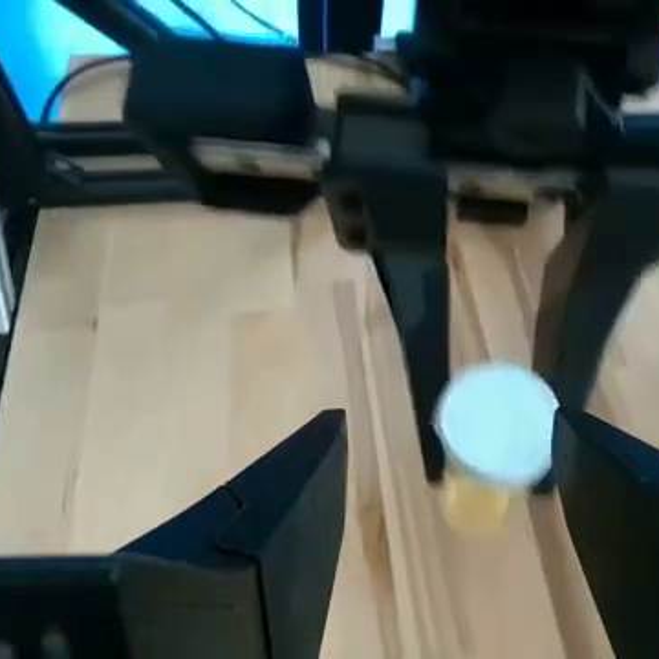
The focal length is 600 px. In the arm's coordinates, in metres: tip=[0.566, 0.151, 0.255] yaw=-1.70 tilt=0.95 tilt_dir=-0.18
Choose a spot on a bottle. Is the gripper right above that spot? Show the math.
Bottle: at (493, 440)
Going straight down, the gripper lands at: (390, 622)
Offset right in the image ≈ 0.011 m
Offset up in the image ≈ 0.009 m
Image right, in the arm's axes = (cos(yaw), sin(yaw)) = (cos(-1.70), sin(-1.70)) = (-0.129, -0.992)
Image up, in the arm's axes = (-sin(yaw), cos(yaw)) = (0.992, -0.129)
Move = offset right × image right + offset up × image up = 0.011 × (-0.129, -0.992) + 0.009 × (0.992, -0.129) = (0.008, -0.012) m
New position = tip + move = (0.566, 0.151) + (0.008, -0.012) = (0.574, 0.139) m
Distance to move = √(0.008² + (-0.012)²) = 0.014 m
Lined up (within 0.02 m)? 0.014 < 0.02, so yes
